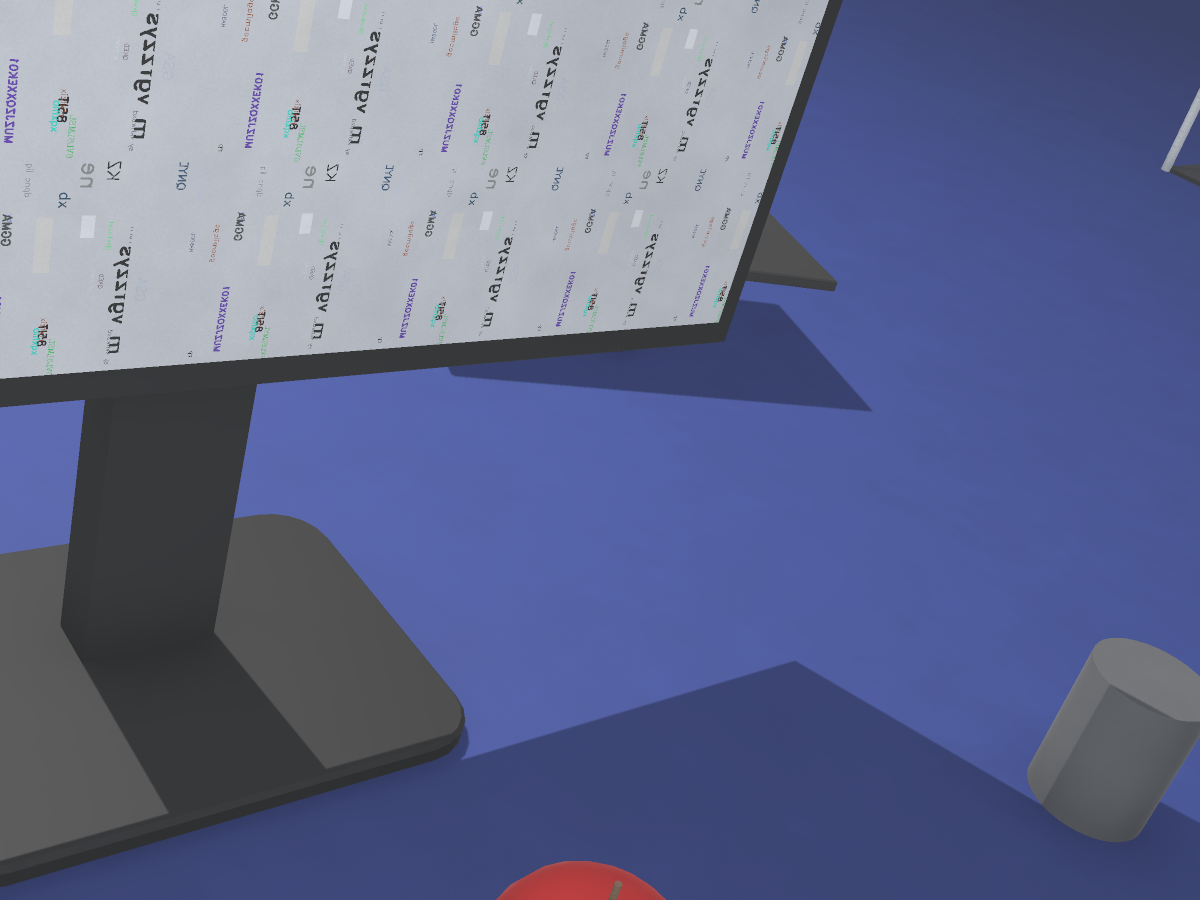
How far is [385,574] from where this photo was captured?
0.690 metres

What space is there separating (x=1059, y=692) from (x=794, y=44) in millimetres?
374

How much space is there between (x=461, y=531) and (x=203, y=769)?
229 millimetres

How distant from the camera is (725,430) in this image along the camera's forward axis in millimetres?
920

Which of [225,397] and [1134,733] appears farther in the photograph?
[1134,733]

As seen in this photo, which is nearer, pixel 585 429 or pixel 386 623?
pixel 386 623

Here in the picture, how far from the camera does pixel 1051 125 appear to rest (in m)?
2.009

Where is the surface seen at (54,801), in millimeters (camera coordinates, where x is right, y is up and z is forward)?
(-192, -124, 506)

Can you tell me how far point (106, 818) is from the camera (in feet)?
1.658

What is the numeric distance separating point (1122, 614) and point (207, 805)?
1.838 feet

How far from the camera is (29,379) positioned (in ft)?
1.559

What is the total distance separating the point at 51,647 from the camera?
57.1 centimetres

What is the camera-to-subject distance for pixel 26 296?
1.502 ft

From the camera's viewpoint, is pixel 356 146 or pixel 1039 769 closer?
pixel 356 146

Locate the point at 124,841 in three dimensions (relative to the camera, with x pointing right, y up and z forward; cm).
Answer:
(-16.6, -13.7, 50.2)

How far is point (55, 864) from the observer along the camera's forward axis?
0.488 meters

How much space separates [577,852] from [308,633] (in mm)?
152

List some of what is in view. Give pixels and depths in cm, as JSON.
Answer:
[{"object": "cylinder", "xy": [1117, 740], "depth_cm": 63.9}]
